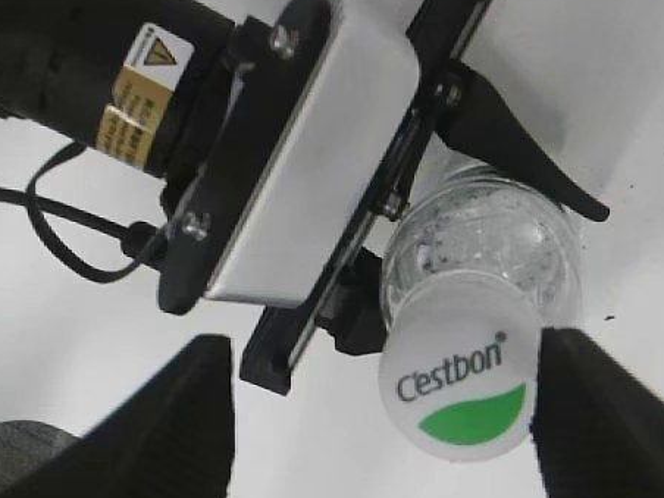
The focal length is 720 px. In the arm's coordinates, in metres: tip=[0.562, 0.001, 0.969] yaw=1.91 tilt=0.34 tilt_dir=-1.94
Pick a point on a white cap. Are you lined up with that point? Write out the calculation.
White cap: at (457, 378)
Spot straight below the gripper: (399, 364)
Gap right in the image: about 0.010 m
Gap up in the image: about -0.001 m
Image right, in the arm's axes = (cos(yaw), sin(yaw)) = (cos(1.91), sin(1.91)) = (-0.333, 0.943)
Image up, in the arm's axes = (-sin(yaw), cos(yaw)) = (-0.943, -0.333)
Move = gap right * image right + gap up * image up = 0.010 * (-0.333, 0.943) + (-0.001) * (-0.943, -0.333) = (-0.002, 0.010) m
Goal = tip + move = (0.562, 0.001) + (-0.002, 0.010) = (0.560, 0.011) m
Length of the move = sqrt((-0.002)^2 + 0.010^2) = 0.010 m
Lined up (within 0.02 m)? 0.010 < 0.02, so yes
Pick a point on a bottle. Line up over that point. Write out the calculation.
Bottle: at (457, 322)
Spot straight below the gripper: (399, 364)
Gap right in the image: about 0.011 m
Gap up in the image: about 0.009 m
Image right, in the arm's axes = (cos(yaw), sin(yaw)) = (cos(1.91), sin(1.91)) = (-0.333, 0.943)
Image up, in the arm's axes = (-sin(yaw), cos(yaw)) = (-0.943, -0.333)
Move = gap right * image right + gap up * image up = 0.011 * (-0.333, 0.943) + 0.009 * (-0.943, -0.333) = (-0.012, 0.007) m
Goal = tip + move = (0.562, 0.001) + (-0.012, 0.007) = (0.550, 0.008) m
Length of the move = sqrt((-0.012)^2 + 0.007^2) = 0.014 m
Lined up before moving (within 0.02 m)? 0.014 < 0.02, so yes
